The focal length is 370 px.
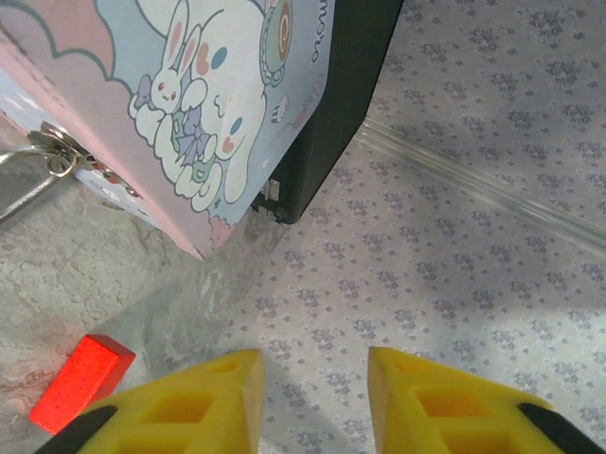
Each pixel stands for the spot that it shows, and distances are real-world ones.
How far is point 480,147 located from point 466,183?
0.102m

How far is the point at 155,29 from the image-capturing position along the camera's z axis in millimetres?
85

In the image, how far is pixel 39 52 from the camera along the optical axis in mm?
63

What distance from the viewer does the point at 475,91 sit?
0.678 meters

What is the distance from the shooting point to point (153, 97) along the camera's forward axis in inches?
3.74

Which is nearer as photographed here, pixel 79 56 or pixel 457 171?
pixel 79 56

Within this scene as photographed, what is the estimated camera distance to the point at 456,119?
2.478 ft

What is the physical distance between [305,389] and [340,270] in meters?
0.245

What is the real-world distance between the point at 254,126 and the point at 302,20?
1.85 inches

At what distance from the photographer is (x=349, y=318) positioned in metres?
0.754

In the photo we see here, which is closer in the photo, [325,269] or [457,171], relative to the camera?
[325,269]

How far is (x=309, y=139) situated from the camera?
280mm

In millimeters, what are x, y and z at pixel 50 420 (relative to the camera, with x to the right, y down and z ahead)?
(-169, 127, 242)

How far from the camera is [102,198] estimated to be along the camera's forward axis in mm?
207

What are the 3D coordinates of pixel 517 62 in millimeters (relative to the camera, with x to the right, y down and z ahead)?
(339, -267, 594)

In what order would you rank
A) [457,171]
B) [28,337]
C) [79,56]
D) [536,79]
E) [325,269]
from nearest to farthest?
[79,56] < [28,337] < [536,79] < [325,269] < [457,171]

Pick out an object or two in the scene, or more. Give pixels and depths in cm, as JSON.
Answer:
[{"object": "red block", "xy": [80, 381], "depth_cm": 24.7}]

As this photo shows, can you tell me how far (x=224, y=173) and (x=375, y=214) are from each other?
0.706 meters
